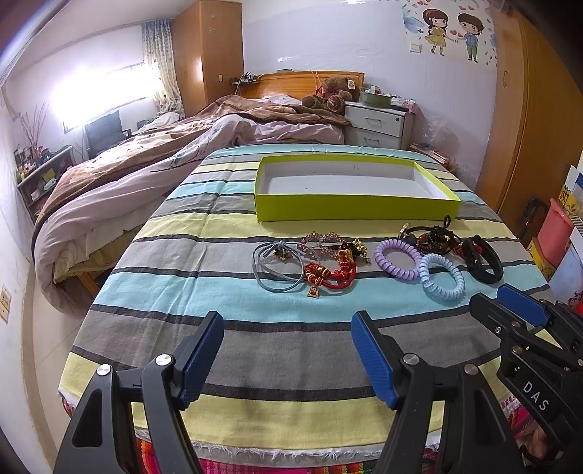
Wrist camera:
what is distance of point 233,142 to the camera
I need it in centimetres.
80.9 cm.

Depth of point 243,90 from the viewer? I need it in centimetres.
195.2 cm.

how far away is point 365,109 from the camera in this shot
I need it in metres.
1.102 m.

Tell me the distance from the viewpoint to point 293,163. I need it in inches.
13.8 in.

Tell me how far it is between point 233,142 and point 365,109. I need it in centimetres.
86.9 cm.

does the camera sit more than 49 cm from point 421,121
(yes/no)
Yes.

